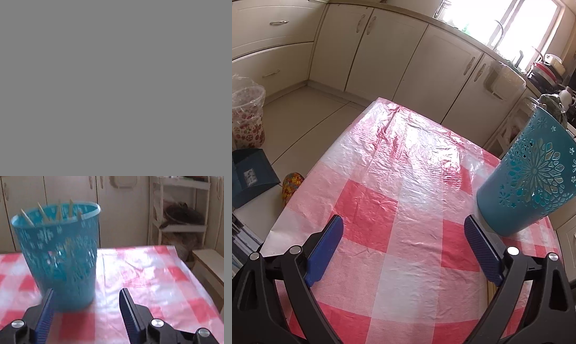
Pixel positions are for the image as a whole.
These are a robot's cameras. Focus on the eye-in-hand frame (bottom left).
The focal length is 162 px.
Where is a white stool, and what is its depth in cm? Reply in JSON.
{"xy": [222, 277], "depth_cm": 50.3}
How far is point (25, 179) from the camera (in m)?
1.035
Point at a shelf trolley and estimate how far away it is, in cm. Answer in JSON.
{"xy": [184, 228], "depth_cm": 83.8}
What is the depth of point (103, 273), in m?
0.350
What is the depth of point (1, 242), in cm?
130.5
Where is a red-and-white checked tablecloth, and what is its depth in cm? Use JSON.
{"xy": [109, 340], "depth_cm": 20.2}
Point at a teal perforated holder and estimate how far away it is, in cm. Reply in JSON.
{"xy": [62, 256], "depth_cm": 20.0}
